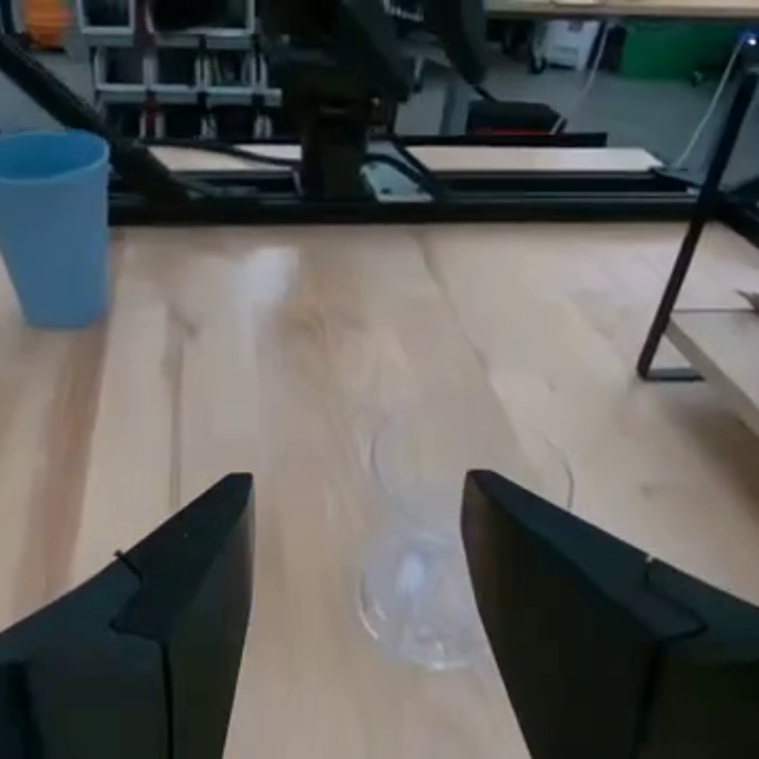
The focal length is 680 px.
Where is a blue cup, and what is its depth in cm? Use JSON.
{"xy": [57, 157], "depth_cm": 42.8}
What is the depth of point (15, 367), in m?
0.409
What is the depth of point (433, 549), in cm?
22.5
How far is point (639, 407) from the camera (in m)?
0.403
